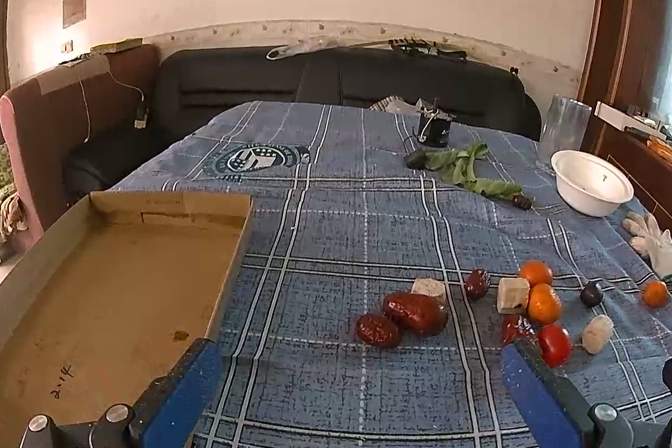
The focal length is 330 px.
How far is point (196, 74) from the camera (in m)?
1.276
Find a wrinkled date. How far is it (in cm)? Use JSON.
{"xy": [421, 315], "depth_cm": 21.8}
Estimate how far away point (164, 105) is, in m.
1.301
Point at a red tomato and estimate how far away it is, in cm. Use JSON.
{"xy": [556, 344], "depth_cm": 20.0}
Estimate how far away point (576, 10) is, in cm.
107.5
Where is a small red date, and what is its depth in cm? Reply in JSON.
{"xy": [478, 283], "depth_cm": 26.1}
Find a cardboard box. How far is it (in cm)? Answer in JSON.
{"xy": [130, 276], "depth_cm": 23.1}
